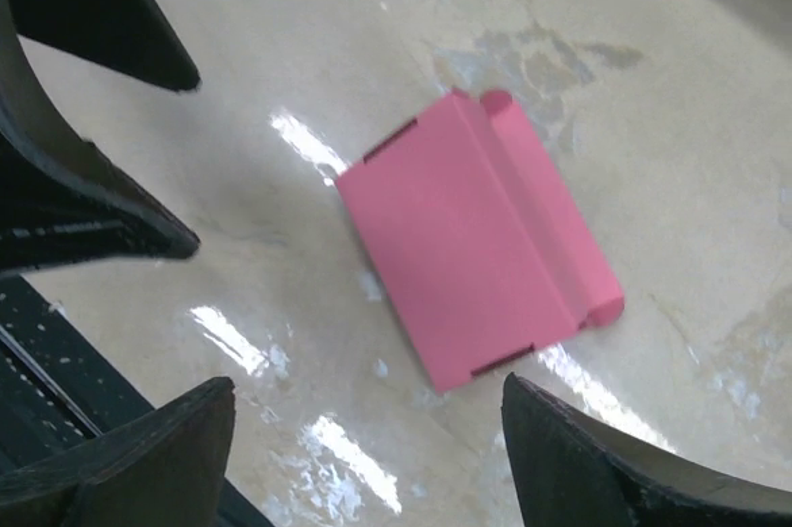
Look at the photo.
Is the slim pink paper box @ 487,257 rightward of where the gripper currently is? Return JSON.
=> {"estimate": true}
